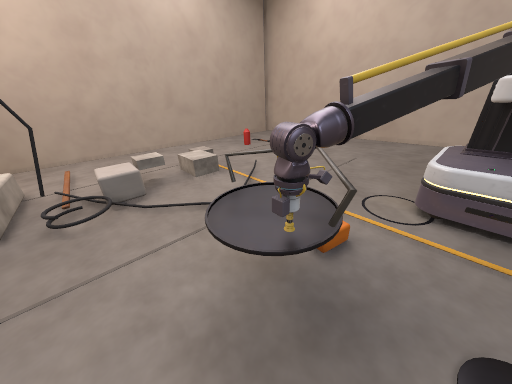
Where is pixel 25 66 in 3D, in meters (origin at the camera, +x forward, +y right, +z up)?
(1.752, -2.081, 1.133)

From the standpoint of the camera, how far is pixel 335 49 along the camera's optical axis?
2.573 metres

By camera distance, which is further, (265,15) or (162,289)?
(265,15)

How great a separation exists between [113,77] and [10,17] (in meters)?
0.738

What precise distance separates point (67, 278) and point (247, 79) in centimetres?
344.5

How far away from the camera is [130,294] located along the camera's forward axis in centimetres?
60.7

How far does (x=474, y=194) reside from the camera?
751 millimetres

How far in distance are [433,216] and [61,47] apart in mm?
3211

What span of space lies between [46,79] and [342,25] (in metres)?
3.297

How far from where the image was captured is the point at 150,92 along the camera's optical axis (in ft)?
7.970

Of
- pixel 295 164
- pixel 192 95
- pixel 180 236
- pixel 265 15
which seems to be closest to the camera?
pixel 295 164

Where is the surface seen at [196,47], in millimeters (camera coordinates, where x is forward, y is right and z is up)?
(2625, -805, 1954)

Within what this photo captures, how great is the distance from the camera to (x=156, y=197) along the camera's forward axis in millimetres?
1249

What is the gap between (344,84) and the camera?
0.353 metres

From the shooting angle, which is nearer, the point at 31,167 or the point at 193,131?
the point at 31,167

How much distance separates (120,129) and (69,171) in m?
0.787

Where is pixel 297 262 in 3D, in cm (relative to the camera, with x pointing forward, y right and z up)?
(69.6, 14.9, -25.3)

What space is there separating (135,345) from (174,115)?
276.6 cm

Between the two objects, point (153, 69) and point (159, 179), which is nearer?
point (159, 179)

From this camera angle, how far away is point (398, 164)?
5.340ft

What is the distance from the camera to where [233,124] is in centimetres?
334.9

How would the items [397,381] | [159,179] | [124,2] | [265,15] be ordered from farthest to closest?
[265,15] → [124,2] → [159,179] → [397,381]

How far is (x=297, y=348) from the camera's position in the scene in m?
0.455
